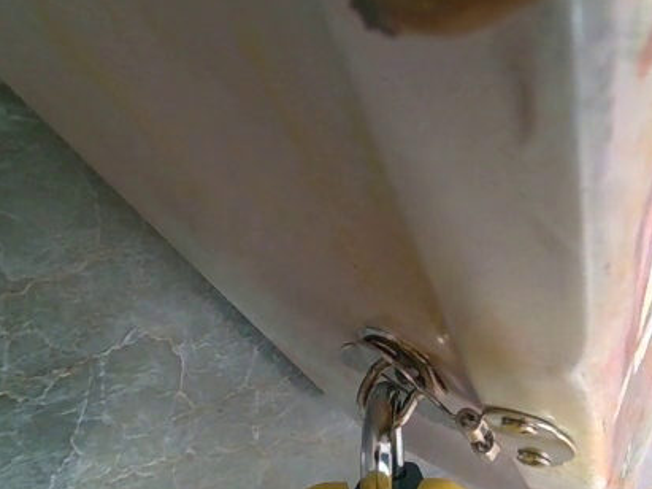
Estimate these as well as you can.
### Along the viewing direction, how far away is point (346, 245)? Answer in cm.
7.5 centimetres

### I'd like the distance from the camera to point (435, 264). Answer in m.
0.065 metres

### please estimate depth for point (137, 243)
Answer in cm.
13.2 centimetres

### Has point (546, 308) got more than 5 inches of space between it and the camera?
no

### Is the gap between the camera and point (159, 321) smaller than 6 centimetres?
no

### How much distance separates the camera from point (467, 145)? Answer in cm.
4.9 centimetres

